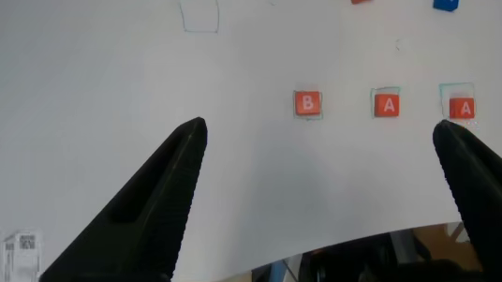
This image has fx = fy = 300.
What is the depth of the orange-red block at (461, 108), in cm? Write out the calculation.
Actual span ≈ 3.5 cm
Edge pixels: (450, 108), (474, 108)
Apparent span = 474 - 450 = 24 px
Distance = focal length * actual span / apparent span = 300 * 3.5 / 24 = 43.8 cm
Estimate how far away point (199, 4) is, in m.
0.377
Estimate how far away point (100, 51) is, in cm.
36.0
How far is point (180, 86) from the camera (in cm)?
37.8
